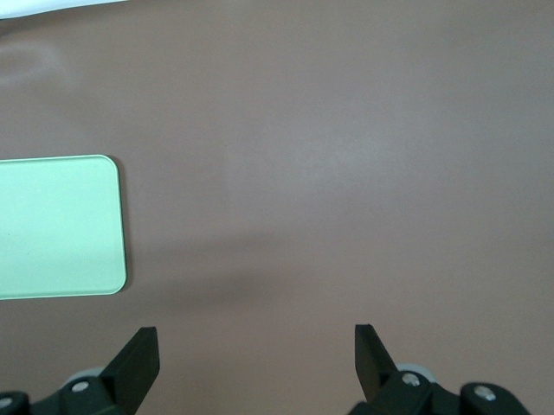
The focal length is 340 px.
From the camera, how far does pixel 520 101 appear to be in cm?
60.6

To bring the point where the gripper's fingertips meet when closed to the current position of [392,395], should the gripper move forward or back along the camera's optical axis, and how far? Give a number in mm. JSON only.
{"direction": "back", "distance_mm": 66}

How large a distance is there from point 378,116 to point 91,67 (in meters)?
0.54

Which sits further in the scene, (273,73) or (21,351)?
(21,351)

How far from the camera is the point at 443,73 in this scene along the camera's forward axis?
606mm

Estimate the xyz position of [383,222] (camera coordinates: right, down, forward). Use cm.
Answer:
(19.4, 2.6, 62.7)

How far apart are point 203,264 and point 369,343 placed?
21.44 inches

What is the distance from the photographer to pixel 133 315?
25.59 inches

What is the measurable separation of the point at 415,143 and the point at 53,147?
68.3 centimetres

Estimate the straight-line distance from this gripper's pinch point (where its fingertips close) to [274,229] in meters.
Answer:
0.47

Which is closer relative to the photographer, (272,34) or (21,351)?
(272,34)

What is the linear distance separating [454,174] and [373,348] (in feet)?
1.91

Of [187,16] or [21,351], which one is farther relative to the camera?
[21,351]

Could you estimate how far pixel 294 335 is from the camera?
25.37 inches

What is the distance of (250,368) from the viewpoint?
651mm

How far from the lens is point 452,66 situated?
605 mm

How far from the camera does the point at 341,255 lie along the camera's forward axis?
0.63 metres

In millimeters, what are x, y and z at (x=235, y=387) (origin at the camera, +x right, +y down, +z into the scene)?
(-85, 352, 654)

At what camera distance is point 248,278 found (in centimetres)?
64.0

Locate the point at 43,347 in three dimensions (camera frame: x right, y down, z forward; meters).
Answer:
(-0.467, 0.275, 0.658)

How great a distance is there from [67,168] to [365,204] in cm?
56.7

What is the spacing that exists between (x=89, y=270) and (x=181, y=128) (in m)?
0.33

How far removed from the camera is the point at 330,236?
24.84 inches

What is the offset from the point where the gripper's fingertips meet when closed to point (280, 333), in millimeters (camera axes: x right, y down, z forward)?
(12, 181, 481)

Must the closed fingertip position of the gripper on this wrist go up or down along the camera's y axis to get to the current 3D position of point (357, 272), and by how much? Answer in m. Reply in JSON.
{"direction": "down", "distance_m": 0.061}
